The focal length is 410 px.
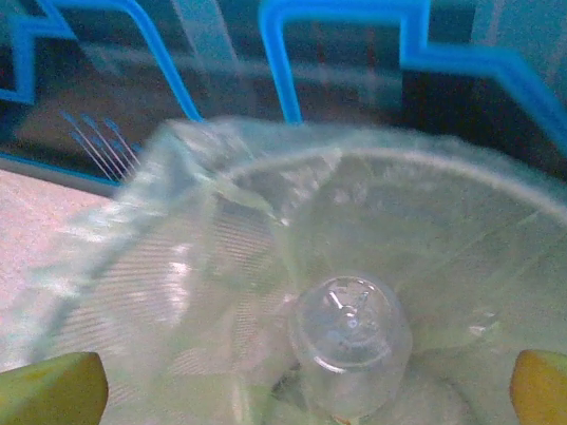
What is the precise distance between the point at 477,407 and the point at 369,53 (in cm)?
30.8

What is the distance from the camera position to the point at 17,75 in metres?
0.50

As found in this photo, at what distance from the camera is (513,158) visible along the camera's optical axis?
1.009 ft

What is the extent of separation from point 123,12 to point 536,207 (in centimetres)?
33.7

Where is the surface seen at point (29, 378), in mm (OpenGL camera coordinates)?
(-47, -31, -78)

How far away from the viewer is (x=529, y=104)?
10.45 inches

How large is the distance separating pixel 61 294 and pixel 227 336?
0.13 meters

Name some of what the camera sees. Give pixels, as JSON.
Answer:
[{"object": "clear plastic bottle", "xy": [350, 331]}]

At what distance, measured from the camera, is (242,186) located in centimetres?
21.1

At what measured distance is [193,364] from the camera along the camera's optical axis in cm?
26.8

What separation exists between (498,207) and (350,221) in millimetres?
84

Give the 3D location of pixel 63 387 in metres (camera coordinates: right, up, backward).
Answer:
(-0.042, -0.033, -0.079)

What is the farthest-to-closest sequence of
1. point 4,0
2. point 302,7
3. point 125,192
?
point 4,0, point 302,7, point 125,192

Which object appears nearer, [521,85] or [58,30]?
[521,85]

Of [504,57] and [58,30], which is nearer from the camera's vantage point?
[504,57]

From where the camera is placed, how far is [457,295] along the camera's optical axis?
0.833 ft

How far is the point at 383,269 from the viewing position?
11.04 inches

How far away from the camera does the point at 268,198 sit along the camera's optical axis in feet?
0.72
